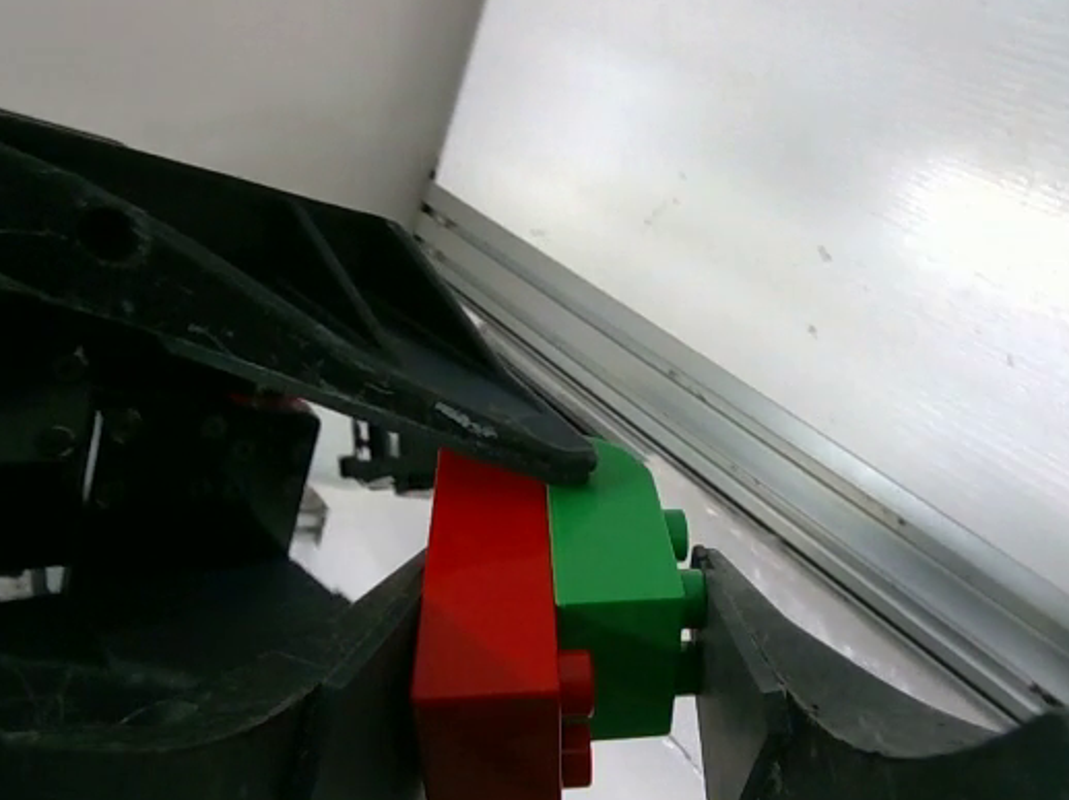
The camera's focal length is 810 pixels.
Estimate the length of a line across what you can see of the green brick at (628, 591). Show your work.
Real size ≈ 4.8 cm
Edges: (619, 451), (639, 736)
Size in pixels = √((639 - 619)² + (736 - 451)²) = 286 px
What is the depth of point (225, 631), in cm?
15.5
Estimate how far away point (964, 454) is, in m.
0.379
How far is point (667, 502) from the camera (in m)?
0.502
